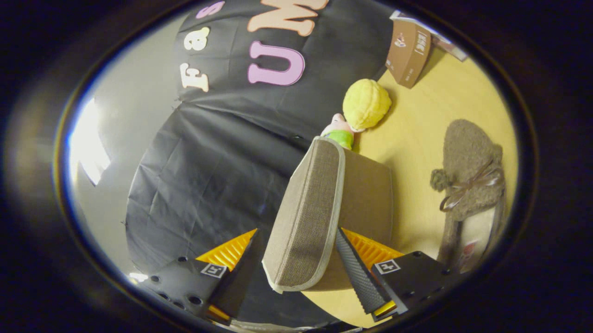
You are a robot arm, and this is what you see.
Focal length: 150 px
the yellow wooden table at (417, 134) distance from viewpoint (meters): 0.222
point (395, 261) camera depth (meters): 0.063
